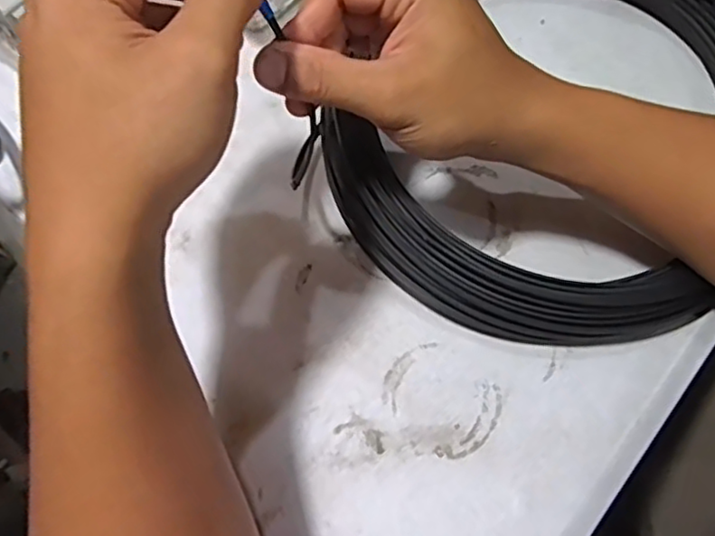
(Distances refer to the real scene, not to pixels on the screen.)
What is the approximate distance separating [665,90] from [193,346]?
34.7 cm

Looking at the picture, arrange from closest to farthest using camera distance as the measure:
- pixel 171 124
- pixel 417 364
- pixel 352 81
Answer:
pixel 171 124, pixel 352 81, pixel 417 364

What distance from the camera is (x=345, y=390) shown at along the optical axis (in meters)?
0.375

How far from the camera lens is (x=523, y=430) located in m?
0.354

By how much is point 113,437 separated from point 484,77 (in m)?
0.199

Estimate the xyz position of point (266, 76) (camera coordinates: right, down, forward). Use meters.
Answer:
(-0.038, -0.082, 0.280)

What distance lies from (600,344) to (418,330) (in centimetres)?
10.5

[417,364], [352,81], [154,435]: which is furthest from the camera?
[417,364]

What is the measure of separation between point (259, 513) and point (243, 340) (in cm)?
9.3

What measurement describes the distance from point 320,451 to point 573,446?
13.6 cm

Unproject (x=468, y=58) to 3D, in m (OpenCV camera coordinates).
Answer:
(0.048, -0.091, 0.273)

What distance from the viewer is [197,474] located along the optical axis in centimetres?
25.8

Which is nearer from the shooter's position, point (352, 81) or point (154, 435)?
point (154, 435)

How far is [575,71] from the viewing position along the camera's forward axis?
432mm

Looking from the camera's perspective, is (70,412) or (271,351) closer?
(70,412)

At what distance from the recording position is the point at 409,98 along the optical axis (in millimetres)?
272

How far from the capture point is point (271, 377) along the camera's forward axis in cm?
38.4

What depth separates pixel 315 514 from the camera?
0.355m

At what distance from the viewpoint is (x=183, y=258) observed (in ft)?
1.353

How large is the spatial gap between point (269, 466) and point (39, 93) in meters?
0.222

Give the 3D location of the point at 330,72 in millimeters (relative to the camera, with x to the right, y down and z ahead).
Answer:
(-11, -83, 273)

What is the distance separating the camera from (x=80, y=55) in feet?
0.725
